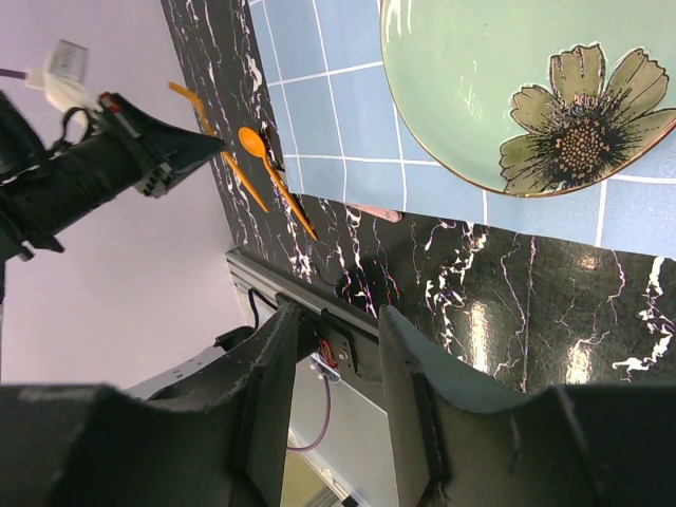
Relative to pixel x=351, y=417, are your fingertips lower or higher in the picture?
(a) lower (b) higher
b

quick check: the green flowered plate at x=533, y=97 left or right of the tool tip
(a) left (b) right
b

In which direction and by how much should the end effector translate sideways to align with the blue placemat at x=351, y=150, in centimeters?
1.2 centimeters right

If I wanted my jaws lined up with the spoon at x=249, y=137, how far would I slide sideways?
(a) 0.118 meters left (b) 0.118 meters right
a

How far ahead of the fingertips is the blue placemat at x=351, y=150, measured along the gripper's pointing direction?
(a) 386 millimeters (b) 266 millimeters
b

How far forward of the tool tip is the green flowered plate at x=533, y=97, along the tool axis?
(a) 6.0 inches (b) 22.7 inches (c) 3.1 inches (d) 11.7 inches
a

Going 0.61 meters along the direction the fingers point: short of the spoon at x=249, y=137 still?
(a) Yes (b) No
b

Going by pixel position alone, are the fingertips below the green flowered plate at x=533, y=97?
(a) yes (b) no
a

